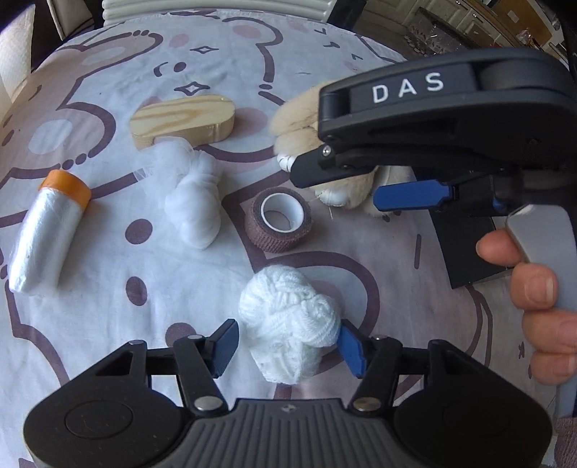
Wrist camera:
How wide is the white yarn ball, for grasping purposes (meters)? 0.056 m
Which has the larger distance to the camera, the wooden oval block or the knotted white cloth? The wooden oval block
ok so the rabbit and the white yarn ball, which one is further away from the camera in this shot The rabbit
